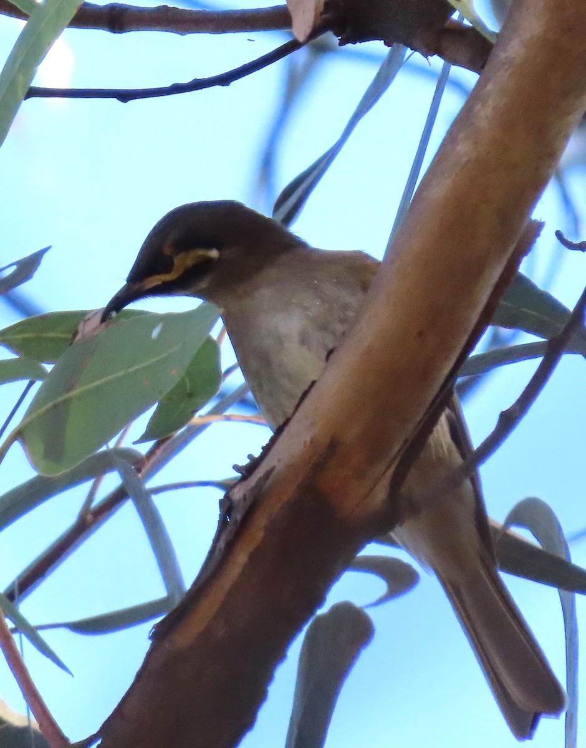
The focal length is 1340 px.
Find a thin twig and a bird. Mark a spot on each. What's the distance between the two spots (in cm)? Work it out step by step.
Thin twig: pixel (166, 90), depth ≈ 31.3 cm
Bird: pixel (293, 354), depth ≈ 34.7 cm
Difference in the image plane ≈ 6.8 cm
Depth difference = 34.7 − 31.3 = 3.4 cm
Total distance = √(difference in the image plane² + depth difference²) = √(6.8² + 3.4²) = 7.6 cm
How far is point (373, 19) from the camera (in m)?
0.295
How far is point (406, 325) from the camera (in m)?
0.232
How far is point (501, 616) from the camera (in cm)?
35.3
